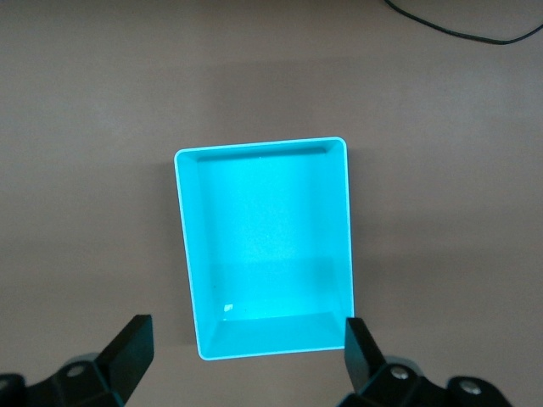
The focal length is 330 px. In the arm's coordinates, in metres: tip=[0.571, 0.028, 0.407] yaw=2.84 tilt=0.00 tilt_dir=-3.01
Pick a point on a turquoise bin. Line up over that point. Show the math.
Turquoise bin: pixel (265, 205)
Going straight down, the gripper lands at: (264, 212)
Error right in the image: about 0.002 m
Error up in the image: about 0.013 m
Image right, in the arm's axes = (cos(yaw), sin(yaw)) = (cos(2.84), sin(2.84)) = (-0.955, 0.297)
Image up, in the arm's axes = (-sin(yaw), cos(yaw)) = (-0.297, -0.955)
Move = error right * image right + error up * image up = 0.002 * (-0.955, 0.297) + 0.013 * (-0.297, -0.955) = (-0.006, -0.012) m
Goal = tip + move = (0.571, 0.028) + (-0.006, -0.012) = (0.565, 0.016) m
Distance to move = sqrt((-0.006)^2 + (-0.012)^2) = 0.013 m
Already lined up (within 0.02 m)? 0.013 < 0.02, so yes
